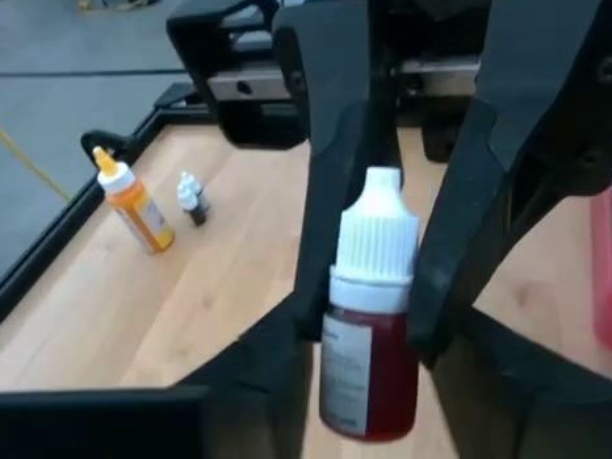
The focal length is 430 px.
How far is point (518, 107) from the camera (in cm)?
7.9
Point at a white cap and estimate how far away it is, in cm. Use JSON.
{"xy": [380, 226], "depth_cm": 7.0}
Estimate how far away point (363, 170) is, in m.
0.088
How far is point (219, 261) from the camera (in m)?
0.406
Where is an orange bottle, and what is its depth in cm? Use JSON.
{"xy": [129, 197], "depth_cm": 37.8}
